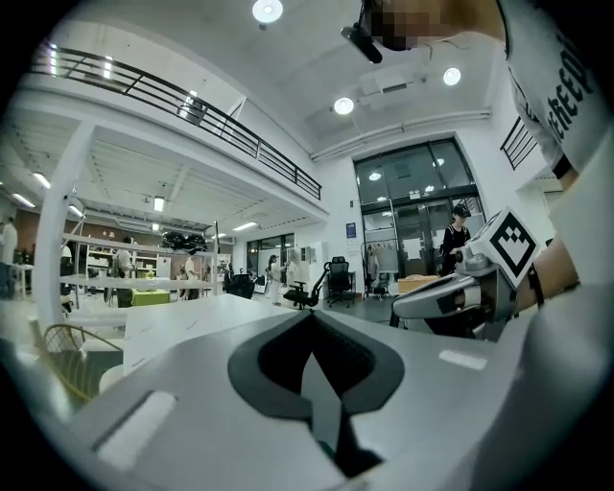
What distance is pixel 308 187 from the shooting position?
403.0 cm

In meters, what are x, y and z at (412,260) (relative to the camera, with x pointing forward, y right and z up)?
(3.296, 2.659, -0.468)

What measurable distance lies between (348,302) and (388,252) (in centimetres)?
168.7

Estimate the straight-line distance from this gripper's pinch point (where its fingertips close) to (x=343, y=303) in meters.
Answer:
3.448

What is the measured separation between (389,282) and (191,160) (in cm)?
468.1

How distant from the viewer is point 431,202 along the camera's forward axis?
3.150 m

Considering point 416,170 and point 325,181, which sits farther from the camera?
point 325,181

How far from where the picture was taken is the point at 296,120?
3603mm

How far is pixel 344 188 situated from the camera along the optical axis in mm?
4267

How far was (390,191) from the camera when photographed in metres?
3.751

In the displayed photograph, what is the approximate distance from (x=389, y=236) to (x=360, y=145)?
290.0cm

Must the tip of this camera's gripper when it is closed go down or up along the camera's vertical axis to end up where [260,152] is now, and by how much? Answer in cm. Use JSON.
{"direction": "up", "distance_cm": 192.0}

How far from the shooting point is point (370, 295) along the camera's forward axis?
360.7 centimetres

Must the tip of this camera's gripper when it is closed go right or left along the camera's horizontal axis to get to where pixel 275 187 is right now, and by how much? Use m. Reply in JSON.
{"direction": "left", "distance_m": 0.653}

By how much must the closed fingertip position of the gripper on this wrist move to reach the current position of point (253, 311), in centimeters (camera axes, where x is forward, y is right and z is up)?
(55.8, -28.8, -29.5)

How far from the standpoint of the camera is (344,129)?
4.055 metres

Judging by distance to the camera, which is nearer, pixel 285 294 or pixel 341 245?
pixel 285 294

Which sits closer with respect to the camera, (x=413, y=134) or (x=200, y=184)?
(x=200, y=184)

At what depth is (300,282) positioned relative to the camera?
2743mm

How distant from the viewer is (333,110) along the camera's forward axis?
11.056 ft

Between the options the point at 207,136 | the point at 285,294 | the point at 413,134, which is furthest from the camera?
the point at 413,134

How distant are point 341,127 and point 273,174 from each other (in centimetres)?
330.6

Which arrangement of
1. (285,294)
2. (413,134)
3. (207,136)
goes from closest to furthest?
(207,136), (285,294), (413,134)

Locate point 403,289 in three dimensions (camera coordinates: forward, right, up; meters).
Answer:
(0.966, 0.715, -0.357)

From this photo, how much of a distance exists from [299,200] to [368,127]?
11.046 ft

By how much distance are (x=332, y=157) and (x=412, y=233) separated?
11.483ft

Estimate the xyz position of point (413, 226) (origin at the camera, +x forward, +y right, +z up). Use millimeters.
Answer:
(3363, 2775, 414)
